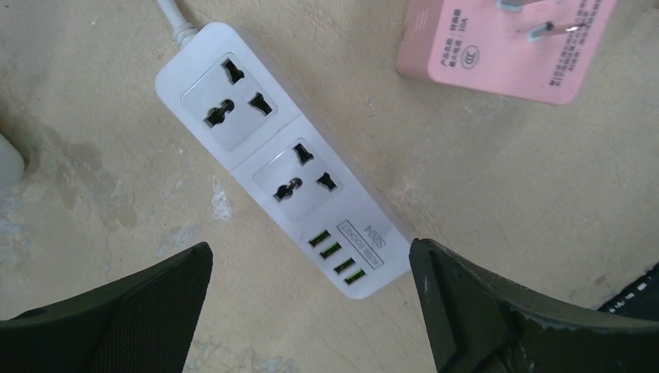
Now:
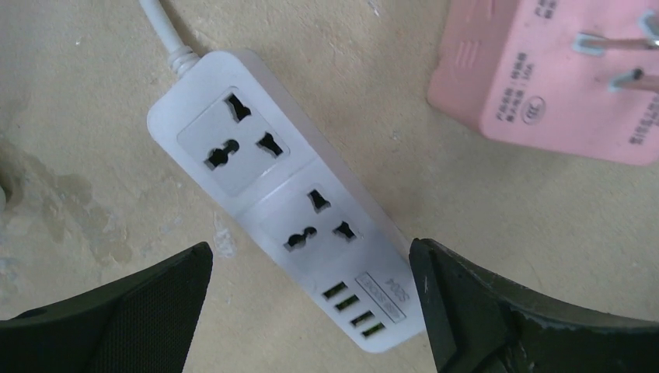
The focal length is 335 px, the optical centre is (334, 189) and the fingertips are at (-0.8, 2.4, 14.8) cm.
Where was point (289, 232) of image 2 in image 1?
[278, 184]
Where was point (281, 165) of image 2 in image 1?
[270, 122]
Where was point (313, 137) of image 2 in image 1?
[298, 98]
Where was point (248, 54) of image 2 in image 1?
[241, 28]
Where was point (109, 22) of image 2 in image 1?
[122, 4]
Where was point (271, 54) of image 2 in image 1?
[261, 31]
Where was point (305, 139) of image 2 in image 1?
[291, 98]
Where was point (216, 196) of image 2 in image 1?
[214, 152]
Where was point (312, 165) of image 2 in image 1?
[296, 121]
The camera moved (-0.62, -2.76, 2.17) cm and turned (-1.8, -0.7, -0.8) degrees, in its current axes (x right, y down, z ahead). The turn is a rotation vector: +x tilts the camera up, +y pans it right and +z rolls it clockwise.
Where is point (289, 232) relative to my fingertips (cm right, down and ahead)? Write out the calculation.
Same point in image 1: (278, 184)
Lens distortion: small
With the camera's turn undone = (278, 184) rotated by (1.8, 0.7, 0.8) degrees = (282, 173)
Disparity in y = 173 - 232 = -59 px
Pixels from centre = 173 - 189 = -16 px
Depth = (focal length · move down - pixels from centre · move ahead) / disparity = (335 · (-2.76) - (-16) · 2.17) / (-59) = (-924.6 - (-34.72)) / (-59) = -889.88 / (-59) = 15.1 cm
Right of the camera = (x - centre x) · depth / focal length = (289 - 334) · 15.1 / 335 = -2.0 cm
Down from the camera = (y - centre y) · depth / focal length = (232 - 189) · 15.1 / 335 = 1.9 cm
From the fingertips = (right, down, depth) - fingertips = (-2.0, 1.9, 15.1) - (-0.8, 2.4, 14.8) = (-1.2, -0.5, 0.3) cm
If I closed now, would that point be between the fingertips? maybe
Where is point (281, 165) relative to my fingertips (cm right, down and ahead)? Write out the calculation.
Same point in image 1: (270, 122)
Lens distortion: small
With the camera's turn undone = (270, 122) rotated by (1.8, 0.7, 0.8) degrees = (275, 110)
Disparity in y = 110 - 165 = -55 px
Pixels from centre = 110 - 189 = -79 px
Depth = (focal length · move down - pixels from centre · move ahead) / disparity = (335 · (-2.76) - (-79) · 2.17) / (-55) = (-924.6 - (-171.43)) / (-55) = -753.17 / (-55) = 13.7 cm
Right of the camera = (x - centre x) · depth / focal length = (281 - 334) · 13.7 / 335 = -2.2 cm
Down from the camera = (y - centre y) · depth / focal length = (165 - 189) · 13.7 / 335 = -1.0 cm
From the fingertips = (right, down, depth) - fingertips = (-2.2, -1.0, 13.7) - (-0.8, 2.4, 14.8) = (-1.4, -3.4, -1.1) cm
If I closed now, would that point be between the fingertips? no
